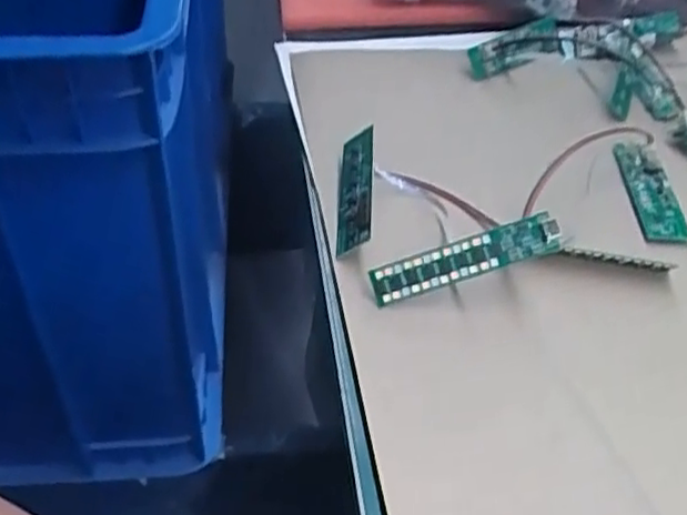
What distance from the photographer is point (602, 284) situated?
1.162ft

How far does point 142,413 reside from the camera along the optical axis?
1.394ft

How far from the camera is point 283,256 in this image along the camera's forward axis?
905 millimetres

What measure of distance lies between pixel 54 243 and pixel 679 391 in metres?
0.274

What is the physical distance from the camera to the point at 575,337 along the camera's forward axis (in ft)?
1.085

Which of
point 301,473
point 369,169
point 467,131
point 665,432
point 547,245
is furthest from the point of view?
point 467,131

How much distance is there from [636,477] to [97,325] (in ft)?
0.825

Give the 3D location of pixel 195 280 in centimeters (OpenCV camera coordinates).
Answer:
(-9.1, 1.4, 46.7)

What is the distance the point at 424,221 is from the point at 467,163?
0.818ft

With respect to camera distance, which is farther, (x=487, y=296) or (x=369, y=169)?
(x=369, y=169)

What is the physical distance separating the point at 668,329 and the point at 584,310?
0.124 ft

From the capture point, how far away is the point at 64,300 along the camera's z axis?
0.358 meters

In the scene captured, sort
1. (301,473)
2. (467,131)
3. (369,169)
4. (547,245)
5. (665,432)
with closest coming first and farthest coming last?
1. (665,432)
2. (547,245)
3. (369,169)
4. (301,473)
5. (467,131)

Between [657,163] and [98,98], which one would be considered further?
[657,163]

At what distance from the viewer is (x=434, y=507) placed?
266mm

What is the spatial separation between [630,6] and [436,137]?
17.5cm

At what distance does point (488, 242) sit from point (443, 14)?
30.2cm

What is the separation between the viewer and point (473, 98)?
534 millimetres

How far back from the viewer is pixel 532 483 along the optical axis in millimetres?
278

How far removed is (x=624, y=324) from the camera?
33.8cm

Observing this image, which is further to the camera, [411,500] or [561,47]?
[561,47]

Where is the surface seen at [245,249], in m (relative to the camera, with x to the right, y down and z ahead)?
(-0.116, -0.010, 0.902)

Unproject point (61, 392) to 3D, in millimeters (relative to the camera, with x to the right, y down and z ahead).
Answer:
(-148, 71, 399)
